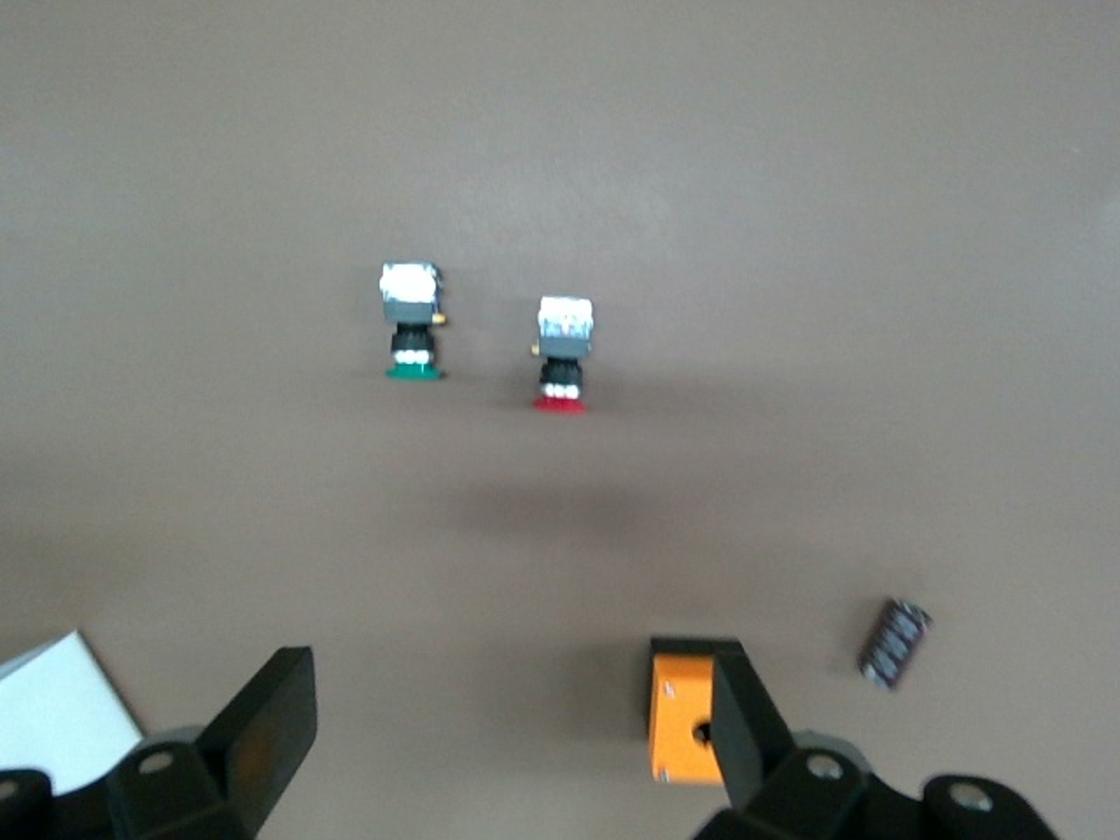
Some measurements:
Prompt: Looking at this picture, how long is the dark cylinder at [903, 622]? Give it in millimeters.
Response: I'd put the dark cylinder at [903, 622] at 66 millimeters.

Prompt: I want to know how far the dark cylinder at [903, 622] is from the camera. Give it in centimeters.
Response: I'd estimate 49.5 centimeters.

